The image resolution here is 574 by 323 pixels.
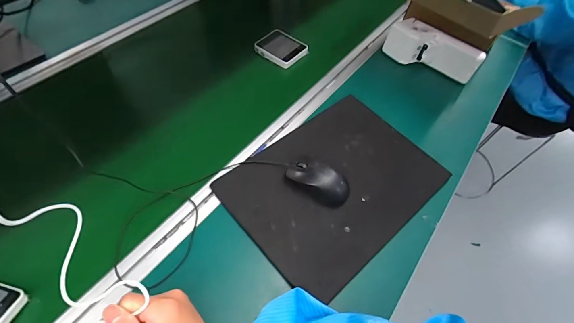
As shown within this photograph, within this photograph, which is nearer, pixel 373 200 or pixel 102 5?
pixel 373 200

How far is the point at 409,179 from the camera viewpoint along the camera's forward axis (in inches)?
21.38

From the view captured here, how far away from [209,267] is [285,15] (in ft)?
4.110

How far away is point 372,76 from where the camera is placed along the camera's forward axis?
28.29 inches

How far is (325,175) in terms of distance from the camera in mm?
513

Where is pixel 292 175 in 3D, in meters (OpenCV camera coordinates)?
(0.009, 0.023, 0.512)

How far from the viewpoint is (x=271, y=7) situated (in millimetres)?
1416

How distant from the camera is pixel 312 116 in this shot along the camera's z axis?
0.614 m

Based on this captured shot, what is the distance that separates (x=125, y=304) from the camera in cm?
33.4

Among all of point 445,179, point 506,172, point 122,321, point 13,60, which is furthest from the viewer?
point 506,172

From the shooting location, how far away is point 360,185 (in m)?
0.527

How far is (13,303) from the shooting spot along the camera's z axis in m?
0.381

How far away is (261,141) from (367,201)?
215 mm

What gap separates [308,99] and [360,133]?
0.132 m

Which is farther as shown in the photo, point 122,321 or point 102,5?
point 102,5

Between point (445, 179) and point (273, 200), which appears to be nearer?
point (273, 200)

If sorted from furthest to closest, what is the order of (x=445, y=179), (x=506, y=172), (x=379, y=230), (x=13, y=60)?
(x=506, y=172) > (x=13, y=60) > (x=445, y=179) > (x=379, y=230)

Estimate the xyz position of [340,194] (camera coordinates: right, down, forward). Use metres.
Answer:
(0.087, 0.053, 0.504)

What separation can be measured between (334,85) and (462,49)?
0.997 feet

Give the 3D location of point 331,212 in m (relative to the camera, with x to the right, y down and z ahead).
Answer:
(0.070, 0.081, 0.494)

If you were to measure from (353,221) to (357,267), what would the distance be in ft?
0.240

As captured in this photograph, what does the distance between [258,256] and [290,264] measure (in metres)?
0.050

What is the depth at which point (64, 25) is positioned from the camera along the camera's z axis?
2.367 ft
